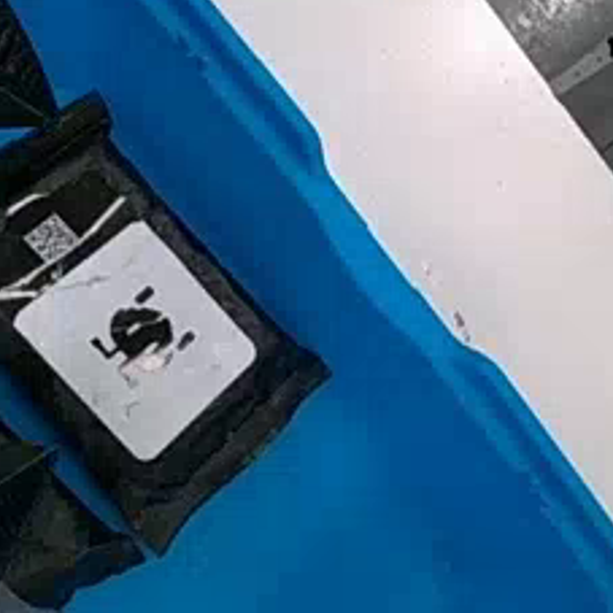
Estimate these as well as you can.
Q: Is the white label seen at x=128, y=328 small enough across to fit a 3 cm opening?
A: No
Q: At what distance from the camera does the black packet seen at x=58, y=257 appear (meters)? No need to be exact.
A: Roughly 0.20 m
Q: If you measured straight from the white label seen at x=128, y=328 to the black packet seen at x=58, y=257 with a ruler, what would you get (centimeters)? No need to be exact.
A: Roughly 3 cm
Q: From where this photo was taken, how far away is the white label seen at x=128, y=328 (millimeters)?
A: Roughly 202 mm
